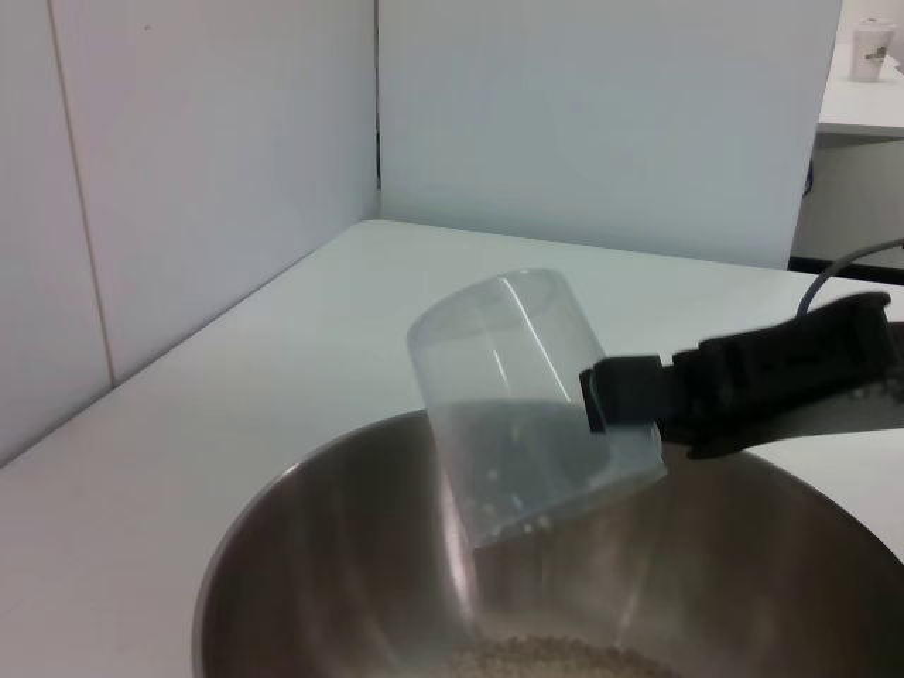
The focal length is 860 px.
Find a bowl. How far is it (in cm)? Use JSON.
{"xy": [726, 571], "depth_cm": 32.8}
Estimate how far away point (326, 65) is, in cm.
72.8
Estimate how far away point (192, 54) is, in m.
0.561
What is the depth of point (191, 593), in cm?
38.6
